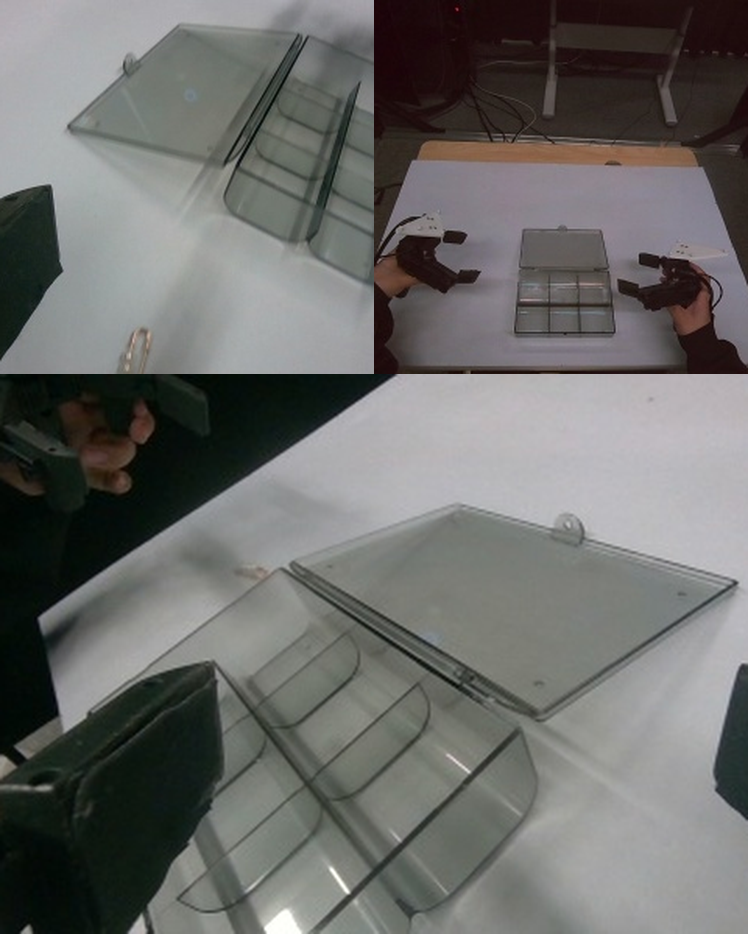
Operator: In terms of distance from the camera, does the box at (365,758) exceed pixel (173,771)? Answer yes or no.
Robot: yes
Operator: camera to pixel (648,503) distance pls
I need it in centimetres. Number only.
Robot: 26.4
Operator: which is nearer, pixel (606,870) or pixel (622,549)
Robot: pixel (606,870)
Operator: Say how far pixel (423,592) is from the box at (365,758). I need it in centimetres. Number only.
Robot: 11.0
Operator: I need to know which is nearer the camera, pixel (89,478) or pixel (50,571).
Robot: pixel (89,478)
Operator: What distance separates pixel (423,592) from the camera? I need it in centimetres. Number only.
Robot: 29.2
